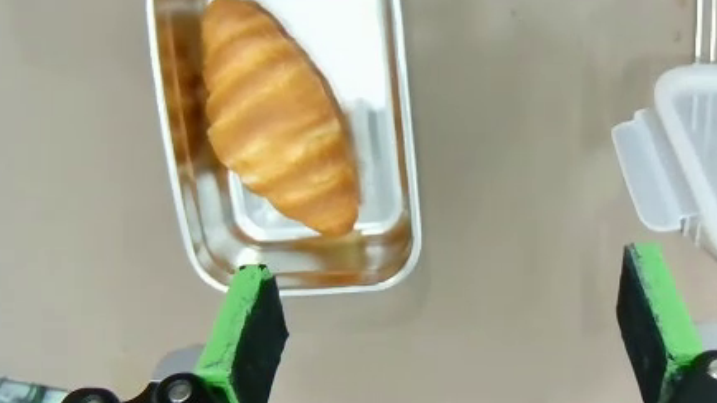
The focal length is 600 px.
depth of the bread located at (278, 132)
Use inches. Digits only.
12
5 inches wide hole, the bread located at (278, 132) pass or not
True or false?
True.
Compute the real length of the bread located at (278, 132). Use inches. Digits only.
6
